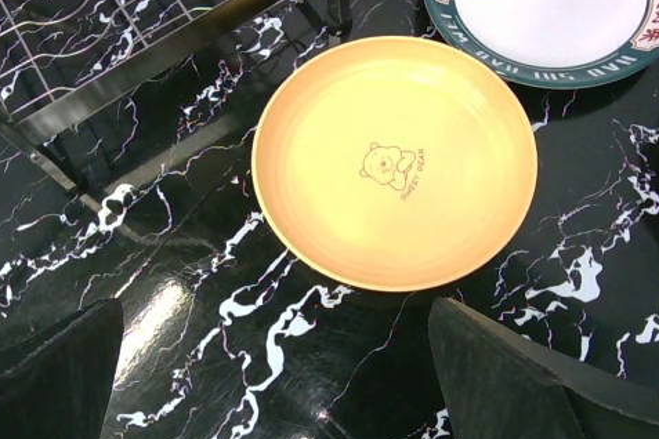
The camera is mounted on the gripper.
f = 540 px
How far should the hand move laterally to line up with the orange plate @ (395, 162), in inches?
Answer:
Right 3.5 inches
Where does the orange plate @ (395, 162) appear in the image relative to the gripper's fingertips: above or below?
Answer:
Above
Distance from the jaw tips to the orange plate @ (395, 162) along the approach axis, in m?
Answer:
0.226 metres
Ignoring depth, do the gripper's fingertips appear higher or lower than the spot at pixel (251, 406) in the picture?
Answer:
Higher
